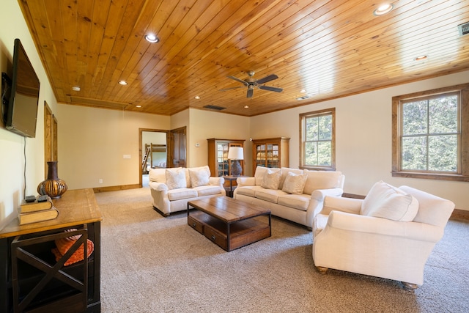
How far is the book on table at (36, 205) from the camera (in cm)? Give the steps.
Edges: (20, 206), (52, 201)
Real size: about 22.8 cm
Size in pixels = sqrt((52 - 20)^2 + (206 - 201)^2) = 32 px
Focal length: about 200 px
Distance from the camera = focal length * real size / size in pixels = 200 * 22.8 / 32 = 142.5 cm
